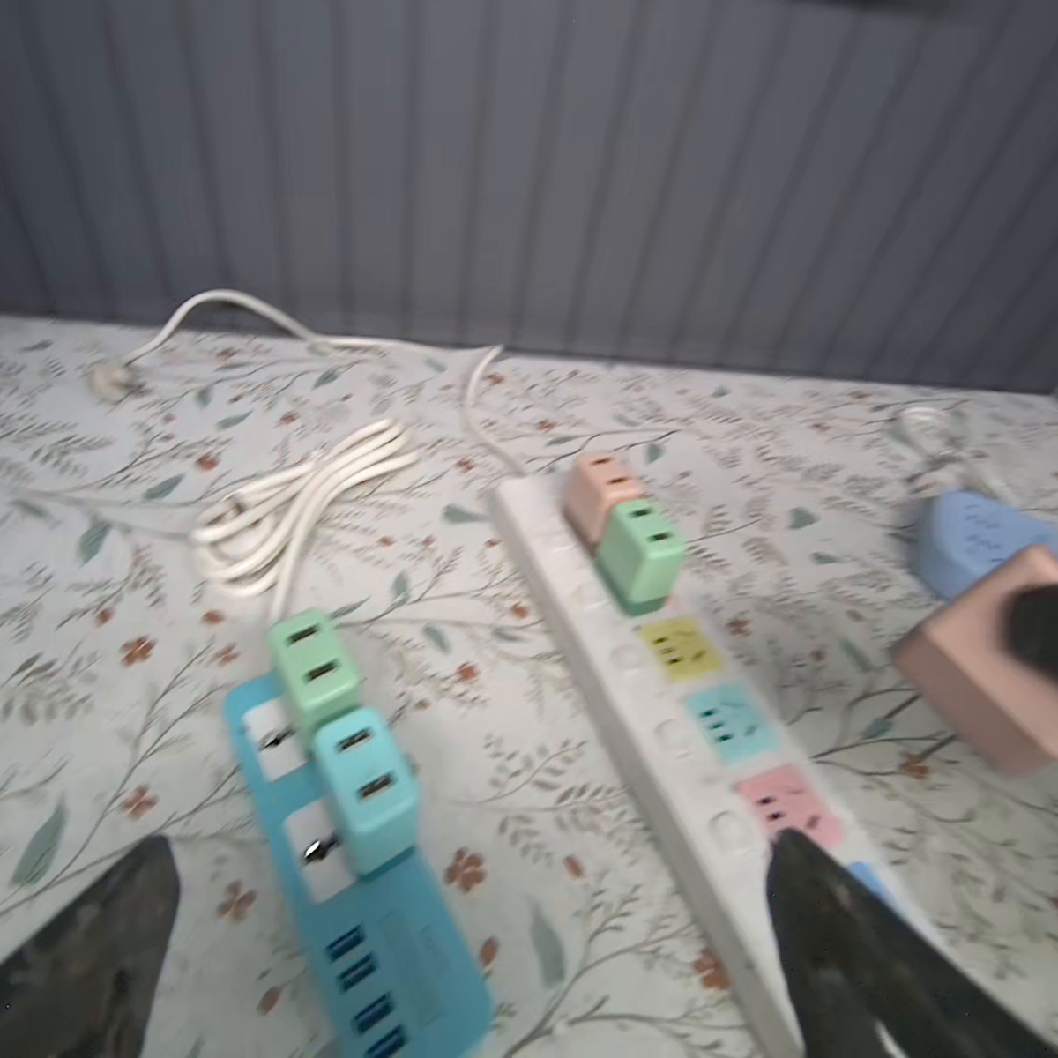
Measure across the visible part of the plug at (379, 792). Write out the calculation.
True size ≈ 3.0 cm
Edge pixels: (326, 788), (417, 795)
Apparent size = √((417 - 326)² + (795 - 788)²) = 91 px
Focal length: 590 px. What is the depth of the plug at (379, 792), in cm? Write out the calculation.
Depth = focal length · true size / apparent size = 590 · 3.0 / 91 = 19.5 cm
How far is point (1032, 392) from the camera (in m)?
0.685
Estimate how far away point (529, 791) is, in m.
0.283
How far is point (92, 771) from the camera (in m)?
0.268
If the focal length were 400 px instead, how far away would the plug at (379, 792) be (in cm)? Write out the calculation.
Depth = focal length · true size / apparent size = 400 · 3.0 / 91 = 13.2 cm
